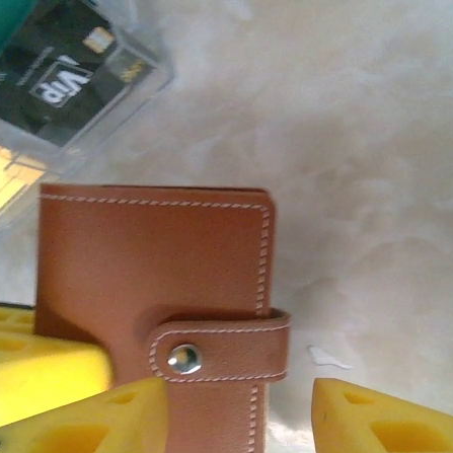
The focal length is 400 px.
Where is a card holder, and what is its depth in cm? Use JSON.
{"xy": [155, 274], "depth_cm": 12.2}
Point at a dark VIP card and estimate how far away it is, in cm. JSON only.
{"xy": [63, 66], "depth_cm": 18.8}
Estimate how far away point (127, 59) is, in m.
0.19
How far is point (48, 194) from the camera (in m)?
0.12
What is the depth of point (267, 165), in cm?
16.3
